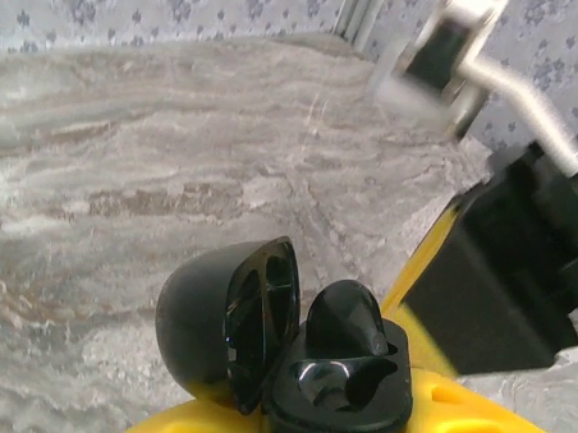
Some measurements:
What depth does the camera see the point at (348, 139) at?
21.4in
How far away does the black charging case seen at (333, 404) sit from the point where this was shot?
2.9in
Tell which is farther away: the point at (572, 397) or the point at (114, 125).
The point at (114, 125)
